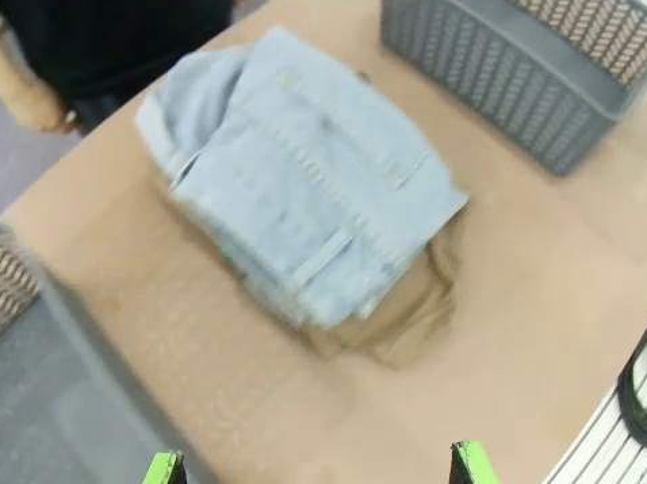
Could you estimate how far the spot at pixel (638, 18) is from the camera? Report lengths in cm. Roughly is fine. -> 46 cm
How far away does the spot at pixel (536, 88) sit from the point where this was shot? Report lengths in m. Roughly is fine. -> 0.43 m
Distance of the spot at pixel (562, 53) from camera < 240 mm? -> No
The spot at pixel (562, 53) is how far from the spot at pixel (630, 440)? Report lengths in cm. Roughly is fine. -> 51 cm
